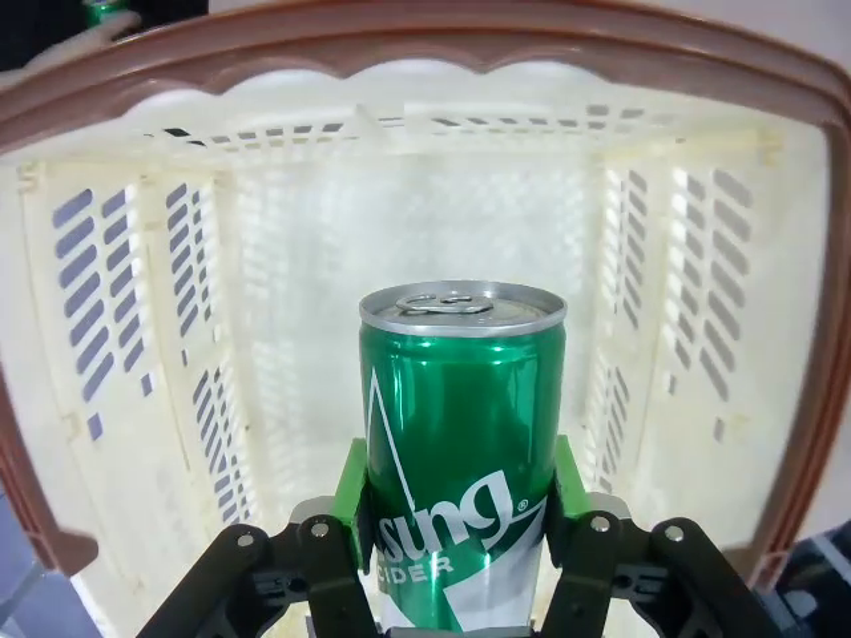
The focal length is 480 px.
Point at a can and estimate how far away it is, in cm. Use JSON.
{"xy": [462, 358], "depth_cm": 10.1}
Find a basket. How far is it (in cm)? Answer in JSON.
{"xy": [217, 178], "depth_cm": 26.8}
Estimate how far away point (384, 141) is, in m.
0.23
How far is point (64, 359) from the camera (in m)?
0.14
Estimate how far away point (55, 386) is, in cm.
13.2
